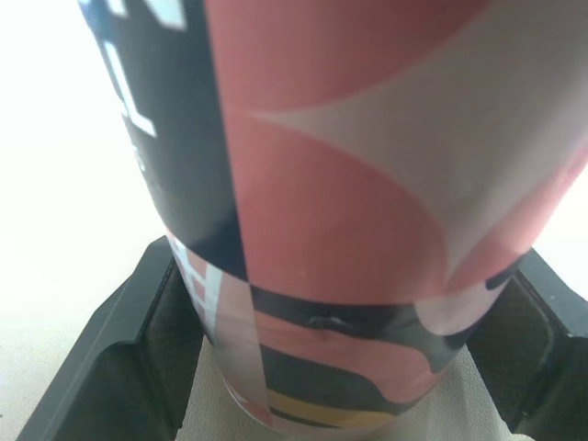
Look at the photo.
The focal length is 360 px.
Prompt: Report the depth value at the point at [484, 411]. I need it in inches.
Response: 3.0 inches

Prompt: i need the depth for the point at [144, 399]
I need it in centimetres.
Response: 6.0 centimetres

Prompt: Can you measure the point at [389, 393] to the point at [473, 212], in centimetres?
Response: 3.5 centimetres

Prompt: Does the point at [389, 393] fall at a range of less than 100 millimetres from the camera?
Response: yes

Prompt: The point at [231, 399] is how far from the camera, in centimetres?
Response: 7.7 centimetres

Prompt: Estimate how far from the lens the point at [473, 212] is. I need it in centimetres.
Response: 4.5 centimetres

